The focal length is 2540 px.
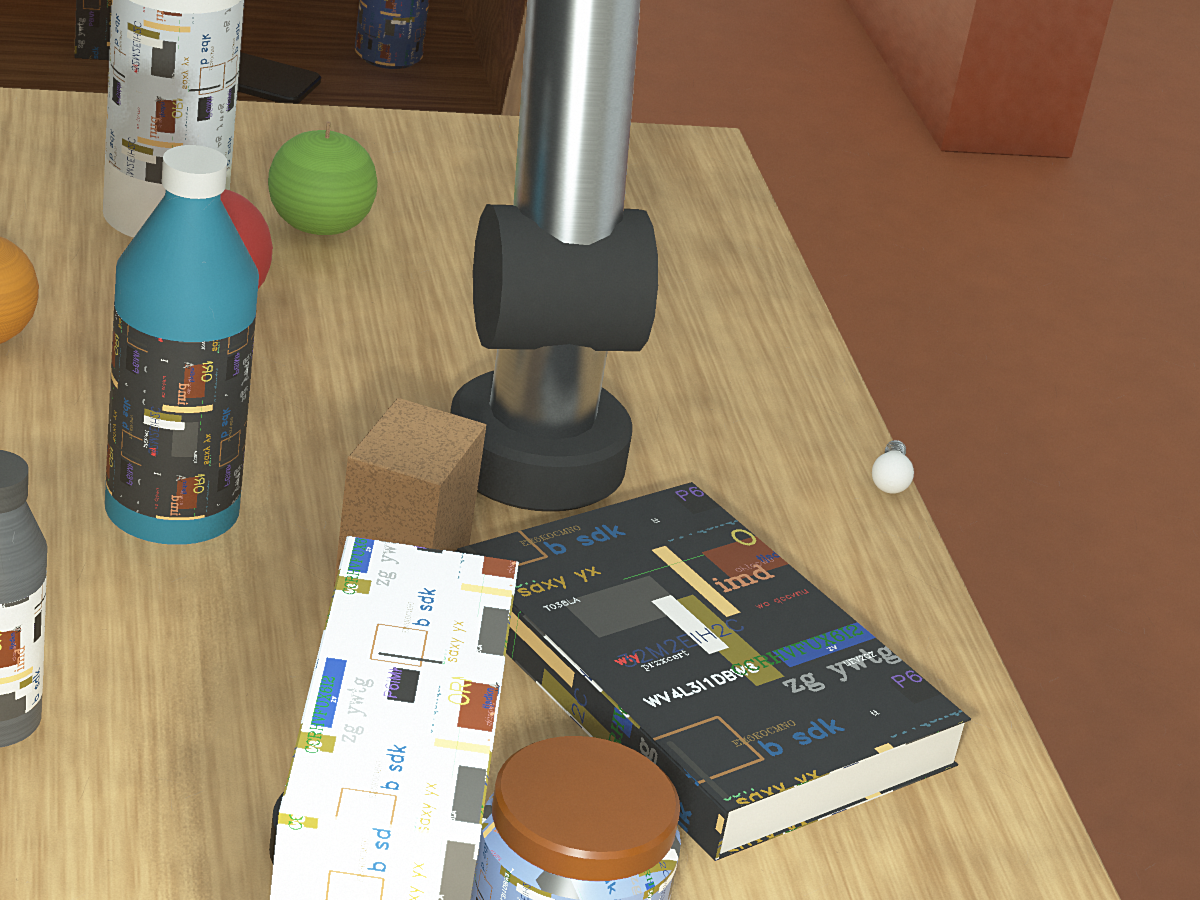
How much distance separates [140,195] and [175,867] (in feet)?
1.83

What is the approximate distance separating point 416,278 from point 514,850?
630 mm

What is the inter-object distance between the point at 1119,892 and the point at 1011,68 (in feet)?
5.62

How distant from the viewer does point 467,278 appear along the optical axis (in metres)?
1.55

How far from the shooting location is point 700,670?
1.20 m

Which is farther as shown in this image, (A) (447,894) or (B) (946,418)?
(B) (946,418)

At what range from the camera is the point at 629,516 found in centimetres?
130.4

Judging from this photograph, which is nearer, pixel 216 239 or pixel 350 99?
pixel 216 239

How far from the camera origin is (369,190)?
1551 mm

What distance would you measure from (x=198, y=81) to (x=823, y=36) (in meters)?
2.90

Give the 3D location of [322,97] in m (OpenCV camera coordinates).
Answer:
(-0.260, -0.330, 2.384)

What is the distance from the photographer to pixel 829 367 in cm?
152.4

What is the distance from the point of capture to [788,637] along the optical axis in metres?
1.24

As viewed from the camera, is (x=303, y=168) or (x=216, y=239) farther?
(x=303, y=168)

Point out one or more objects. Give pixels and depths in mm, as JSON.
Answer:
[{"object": "box", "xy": [413, 479], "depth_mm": 1217}, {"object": "jar", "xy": [578, 825], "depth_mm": 972}]

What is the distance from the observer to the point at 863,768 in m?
1.17

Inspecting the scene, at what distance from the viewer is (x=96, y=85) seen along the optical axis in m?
2.34

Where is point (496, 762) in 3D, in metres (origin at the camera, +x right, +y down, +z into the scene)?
(-0.048, 0.144, 1.168)
